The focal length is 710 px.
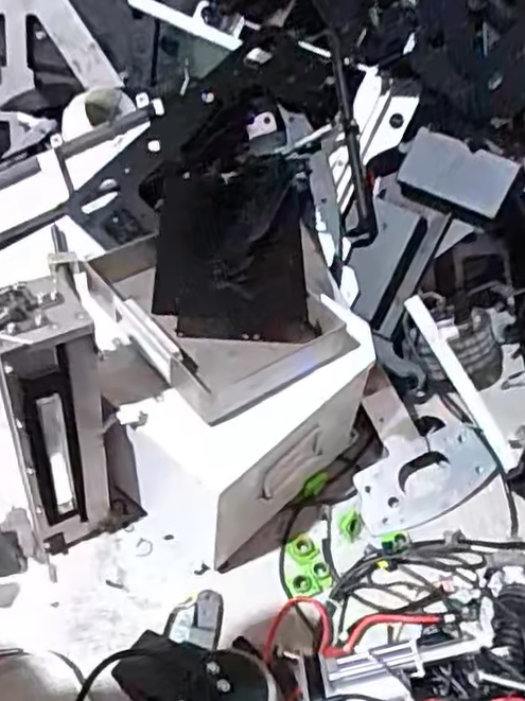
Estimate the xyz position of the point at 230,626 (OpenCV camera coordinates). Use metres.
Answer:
(-0.036, 0.315, 0.777)

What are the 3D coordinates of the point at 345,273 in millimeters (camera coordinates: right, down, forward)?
(110, -98, 988)

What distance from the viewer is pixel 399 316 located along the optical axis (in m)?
1.002

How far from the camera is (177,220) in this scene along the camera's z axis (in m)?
0.913

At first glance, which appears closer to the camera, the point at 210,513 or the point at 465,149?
the point at 210,513

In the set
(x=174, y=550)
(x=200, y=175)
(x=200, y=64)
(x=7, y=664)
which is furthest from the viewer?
(x=200, y=64)

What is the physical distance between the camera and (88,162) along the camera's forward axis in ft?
3.338

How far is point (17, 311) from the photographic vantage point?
625 mm

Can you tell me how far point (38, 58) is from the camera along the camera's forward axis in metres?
1.208

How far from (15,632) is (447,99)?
0.833m

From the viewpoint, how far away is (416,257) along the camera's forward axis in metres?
0.998

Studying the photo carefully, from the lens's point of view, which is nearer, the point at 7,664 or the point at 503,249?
the point at 7,664

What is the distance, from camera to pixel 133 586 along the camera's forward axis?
0.805 meters

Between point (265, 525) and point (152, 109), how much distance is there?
0.560m

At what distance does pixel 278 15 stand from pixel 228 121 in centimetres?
24.2

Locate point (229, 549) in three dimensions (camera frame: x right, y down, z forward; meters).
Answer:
(-0.039, 0.240, 0.827)

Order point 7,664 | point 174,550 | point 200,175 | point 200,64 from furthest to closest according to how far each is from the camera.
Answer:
point 200,64
point 200,175
point 174,550
point 7,664

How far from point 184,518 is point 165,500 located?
3.2 cm

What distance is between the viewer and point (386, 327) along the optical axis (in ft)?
3.281

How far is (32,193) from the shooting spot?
1.008 m

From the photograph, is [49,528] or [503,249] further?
[503,249]

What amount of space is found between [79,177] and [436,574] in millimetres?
710

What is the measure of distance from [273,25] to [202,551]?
2.432 ft
